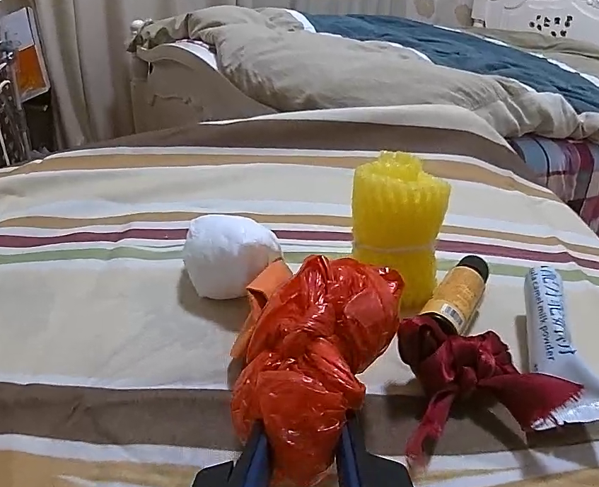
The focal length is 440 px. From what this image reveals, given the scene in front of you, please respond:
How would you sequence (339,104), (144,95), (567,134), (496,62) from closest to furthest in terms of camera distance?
(339,104) < (567,134) < (496,62) < (144,95)

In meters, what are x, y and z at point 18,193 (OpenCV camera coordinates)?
(-0.237, -0.053, 0.314)

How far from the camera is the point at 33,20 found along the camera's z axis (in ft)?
4.162

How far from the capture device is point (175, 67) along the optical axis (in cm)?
112.0

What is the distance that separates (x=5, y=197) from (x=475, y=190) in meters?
0.395

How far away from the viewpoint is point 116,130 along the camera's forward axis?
71.53 inches

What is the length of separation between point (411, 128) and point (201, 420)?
1.039ft

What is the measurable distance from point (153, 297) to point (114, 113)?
6.035ft

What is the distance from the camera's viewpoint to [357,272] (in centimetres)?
13.6

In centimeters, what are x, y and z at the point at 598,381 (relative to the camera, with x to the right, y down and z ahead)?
(13.3, 5.4, 15.2)

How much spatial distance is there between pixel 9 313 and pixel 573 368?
0.287m

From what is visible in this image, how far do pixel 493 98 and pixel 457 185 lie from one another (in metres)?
0.238

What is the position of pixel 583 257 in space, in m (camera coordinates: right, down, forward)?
(0.215, 0.001, 0.279)

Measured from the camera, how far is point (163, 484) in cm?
13.3

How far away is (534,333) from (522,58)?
1535 millimetres

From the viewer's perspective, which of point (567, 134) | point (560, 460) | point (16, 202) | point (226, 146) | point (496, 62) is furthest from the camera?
point (496, 62)

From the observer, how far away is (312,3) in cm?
202.3

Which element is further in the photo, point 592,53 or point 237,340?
point 592,53

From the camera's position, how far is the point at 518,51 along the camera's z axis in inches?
61.03

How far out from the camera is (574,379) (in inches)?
6.11

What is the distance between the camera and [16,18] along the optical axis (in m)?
1.180

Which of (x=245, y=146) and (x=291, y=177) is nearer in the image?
(x=291, y=177)

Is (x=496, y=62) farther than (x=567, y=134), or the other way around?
(x=496, y=62)
